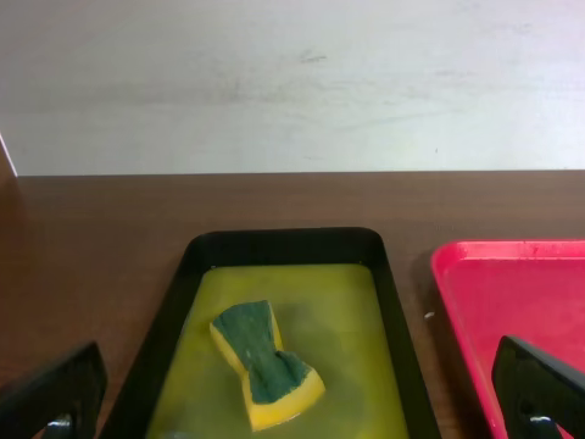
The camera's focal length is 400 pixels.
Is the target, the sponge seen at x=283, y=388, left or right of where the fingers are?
I'd say left.

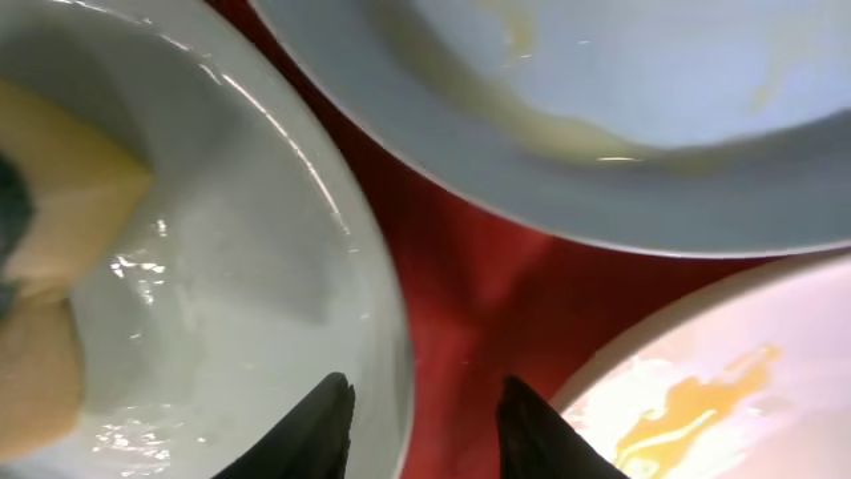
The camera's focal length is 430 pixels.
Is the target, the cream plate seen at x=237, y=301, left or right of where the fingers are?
I'd say left.

